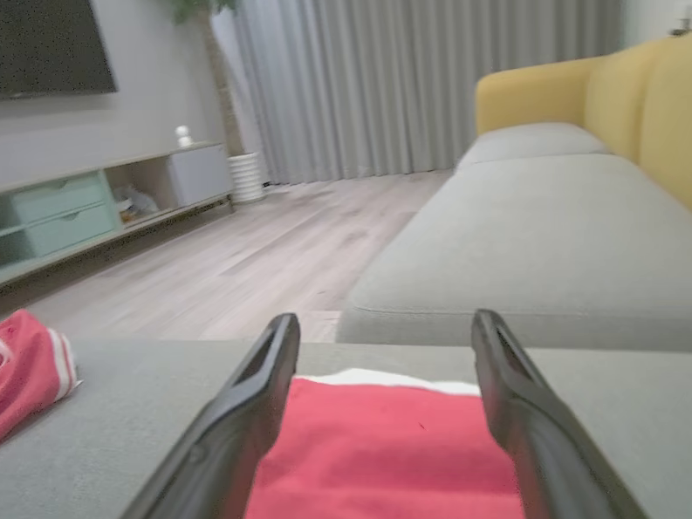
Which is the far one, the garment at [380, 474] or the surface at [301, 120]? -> the surface at [301, 120]
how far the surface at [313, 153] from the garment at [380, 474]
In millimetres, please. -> approx. 3909 mm
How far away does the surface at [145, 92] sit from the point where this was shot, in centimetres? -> approx. 295.7 cm
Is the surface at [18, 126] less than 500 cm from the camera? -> yes
